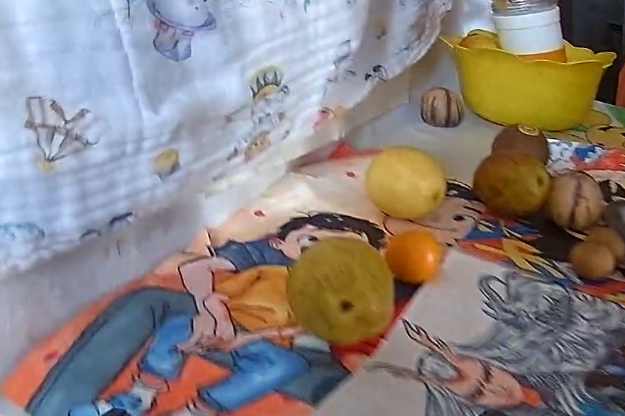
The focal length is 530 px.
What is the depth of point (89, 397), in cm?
23.3
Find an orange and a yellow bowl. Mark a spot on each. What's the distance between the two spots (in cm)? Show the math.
Orange: at (412, 254), depth ≈ 30.5 cm
Yellow bowl: at (506, 88), depth ≈ 53.0 cm
Gap across the image ≈ 26.2 cm
Depth gap = 53.0 − 30.5 = 22.5 cm
Total distance = √(gap across the image² + depth gap²) = √(26.2² + 22.5²) = 34.5 cm
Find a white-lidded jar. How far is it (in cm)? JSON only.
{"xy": [526, 23], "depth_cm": 49.8}
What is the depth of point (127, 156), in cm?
22.9
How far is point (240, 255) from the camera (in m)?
0.350
